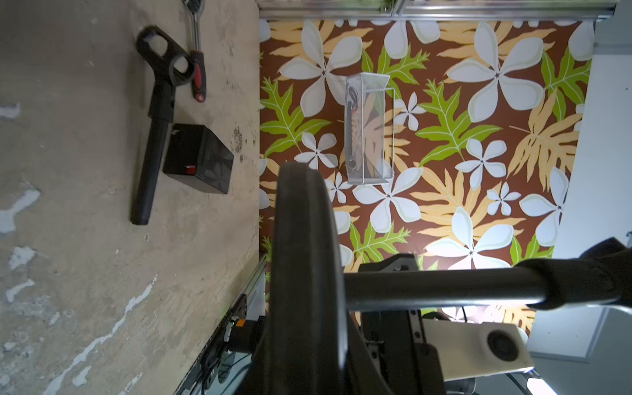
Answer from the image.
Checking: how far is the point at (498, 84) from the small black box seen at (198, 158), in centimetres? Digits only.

82.2

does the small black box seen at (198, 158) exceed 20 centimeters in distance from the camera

Yes.

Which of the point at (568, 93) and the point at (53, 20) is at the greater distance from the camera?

point at (568, 93)

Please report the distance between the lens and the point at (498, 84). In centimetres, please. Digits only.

64.9

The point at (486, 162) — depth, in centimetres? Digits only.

67.6

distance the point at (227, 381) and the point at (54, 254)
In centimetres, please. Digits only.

51.6

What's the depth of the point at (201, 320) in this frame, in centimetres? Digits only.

41.1

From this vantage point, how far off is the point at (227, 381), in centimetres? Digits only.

53.3

